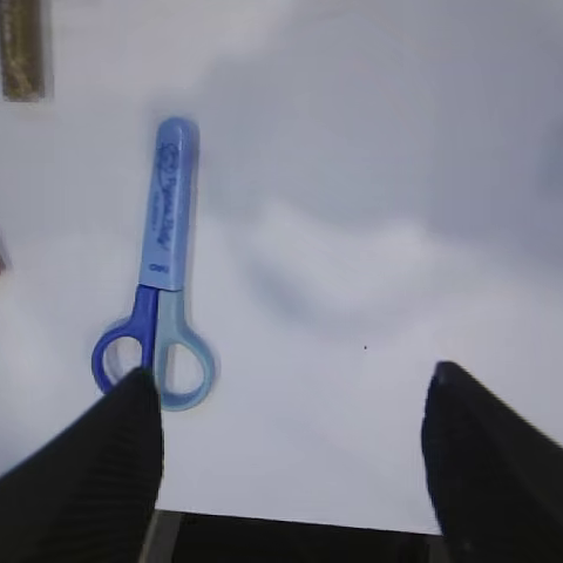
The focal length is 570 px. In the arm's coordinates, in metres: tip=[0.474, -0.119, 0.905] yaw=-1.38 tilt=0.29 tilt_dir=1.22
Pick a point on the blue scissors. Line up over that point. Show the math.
Blue scissors: at (163, 233)
Going straight down, the gripper lands at: (353, 249)
Gap right in the picture ≈ -0.076 m
Gap up in the picture ≈ 0.004 m
Picture right, in the arm's axes = (cos(yaw), sin(yaw)) = (cos(-1.38), sin(-1.38)) = (0.190, -0.982)
Picture up, in the arm's axes = (-sin(yaw), cos(yaw)) = (0.982, 0.190)
Move = gap right × picture right + gap up × picture up = -0.076 × (0.190, -0.982) + 0.004 × (0.982, 0.190) = (-0.011, 0.075) m
Goal = tip + move = (0.474, -0.119) + (-0.011, 0.075) = (0.463, -0.044) m
Distance to move = √((-0.011)² + 0.075²) = 0.076 m
Already lined up (within 0.02 m)? 0.076 ≥ 0.02, so no
